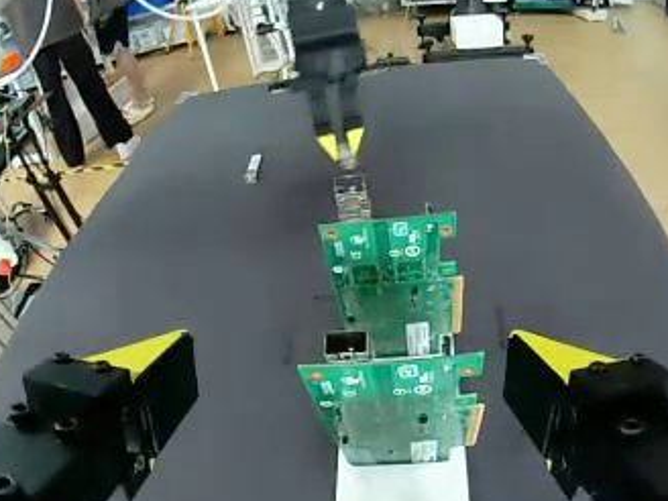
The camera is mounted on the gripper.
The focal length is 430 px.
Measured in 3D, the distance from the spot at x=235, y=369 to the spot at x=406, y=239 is 19.6 centimetres.
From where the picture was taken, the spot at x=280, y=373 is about 31.7 centimetres away.
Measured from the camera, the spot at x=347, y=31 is 36.4 centimetres away.
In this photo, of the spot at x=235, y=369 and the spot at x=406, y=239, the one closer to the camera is the spot at x=406, y=239.
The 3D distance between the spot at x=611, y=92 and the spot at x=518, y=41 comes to 94.7 centimetres.
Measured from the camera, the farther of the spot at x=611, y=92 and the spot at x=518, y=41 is the spot at x=518, y=41.
